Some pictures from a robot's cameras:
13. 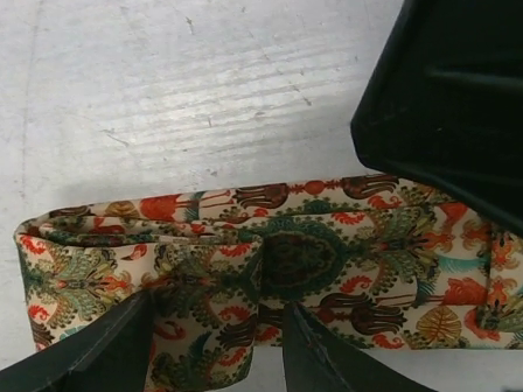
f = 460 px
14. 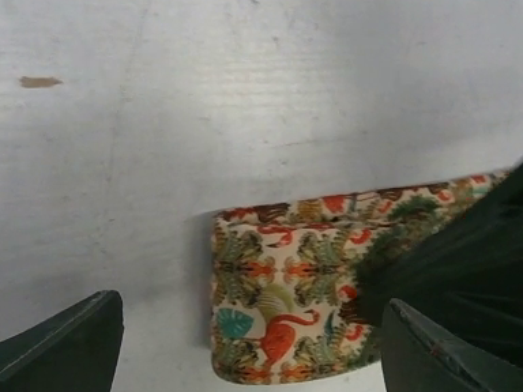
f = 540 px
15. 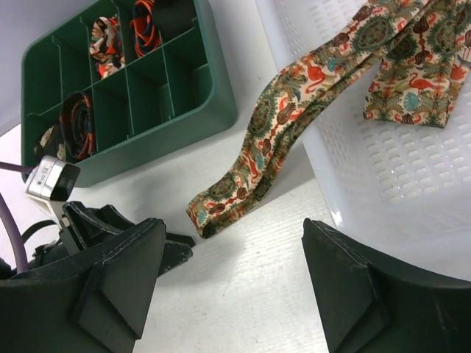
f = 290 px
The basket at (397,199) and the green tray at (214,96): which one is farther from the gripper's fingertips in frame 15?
the basket
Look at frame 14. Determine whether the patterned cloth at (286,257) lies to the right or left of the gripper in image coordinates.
right
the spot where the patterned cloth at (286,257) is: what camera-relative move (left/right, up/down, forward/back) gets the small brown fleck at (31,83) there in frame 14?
right 8.3cm, then down 5.7cm, then forward 1.3cm
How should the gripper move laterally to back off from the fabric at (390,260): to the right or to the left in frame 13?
left
